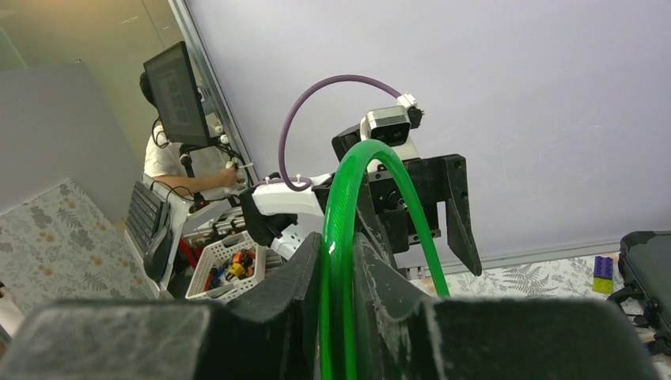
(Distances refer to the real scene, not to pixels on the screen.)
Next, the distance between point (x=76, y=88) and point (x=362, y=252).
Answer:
Around 282.6 centimeters.
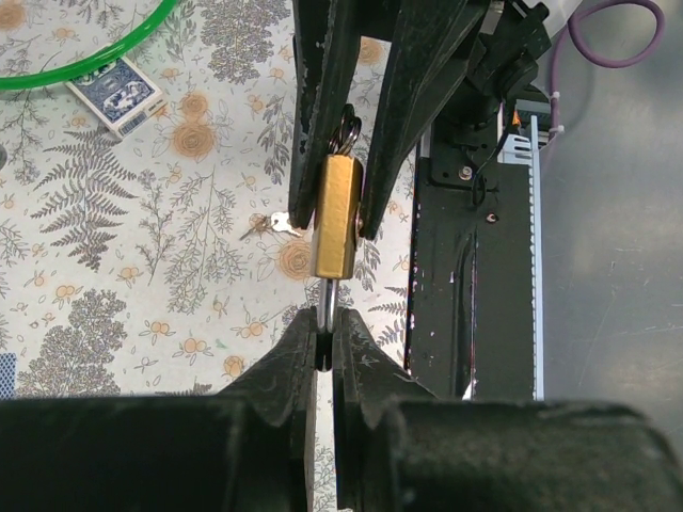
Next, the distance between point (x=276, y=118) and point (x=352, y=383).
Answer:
Around 44.8 centimeters.
